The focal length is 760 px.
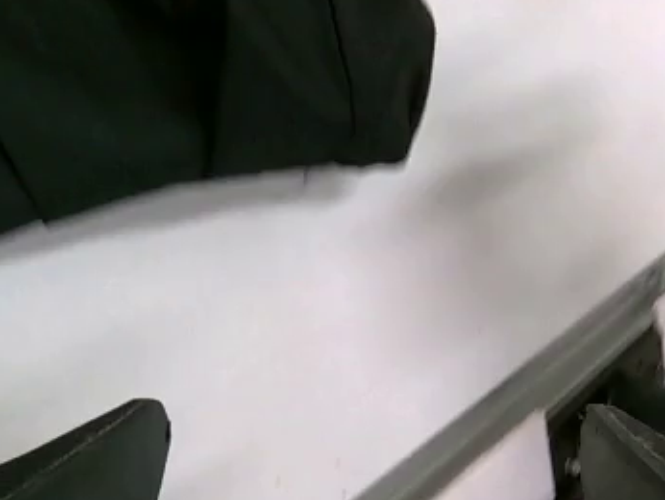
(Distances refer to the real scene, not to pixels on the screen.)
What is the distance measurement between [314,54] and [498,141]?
0.631 ft

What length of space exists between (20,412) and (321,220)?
160mm

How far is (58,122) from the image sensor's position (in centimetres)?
25.8

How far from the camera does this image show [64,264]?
0.278 metres

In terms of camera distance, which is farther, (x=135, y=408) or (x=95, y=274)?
(x=95, y=274)

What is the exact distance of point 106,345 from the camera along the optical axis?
0.949 feet

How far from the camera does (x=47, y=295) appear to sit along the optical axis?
0.274 meters

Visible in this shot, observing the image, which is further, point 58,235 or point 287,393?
point 287,393

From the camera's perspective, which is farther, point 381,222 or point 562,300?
point 562,300

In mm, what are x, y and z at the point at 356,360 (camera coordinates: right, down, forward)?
(13, 57, 383)

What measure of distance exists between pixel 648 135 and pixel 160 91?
466 mm

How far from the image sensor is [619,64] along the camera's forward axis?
0.576m

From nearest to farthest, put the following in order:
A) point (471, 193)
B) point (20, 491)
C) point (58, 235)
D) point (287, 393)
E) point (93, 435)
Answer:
1. point (20, 491)
2. point (93, 435)
3. point (58, 235)
4. point (287, 393)
5. point (471, 193)

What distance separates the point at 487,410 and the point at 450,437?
4.0 centimetres

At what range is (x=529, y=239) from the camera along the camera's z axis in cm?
49.4

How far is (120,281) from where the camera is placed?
11.56 inches

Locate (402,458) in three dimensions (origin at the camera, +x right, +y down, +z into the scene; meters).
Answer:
(0.040, 0.118, 0.414)

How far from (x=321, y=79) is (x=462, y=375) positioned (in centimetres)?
21.6

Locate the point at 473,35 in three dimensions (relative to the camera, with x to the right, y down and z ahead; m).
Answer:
(0.083, -0.123, 0.446)

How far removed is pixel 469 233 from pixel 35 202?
0.854ft

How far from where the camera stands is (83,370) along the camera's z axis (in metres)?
0.283

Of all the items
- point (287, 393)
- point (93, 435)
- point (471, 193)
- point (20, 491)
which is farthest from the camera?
point (471, 193)

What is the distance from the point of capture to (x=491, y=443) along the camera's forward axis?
46.7 cm
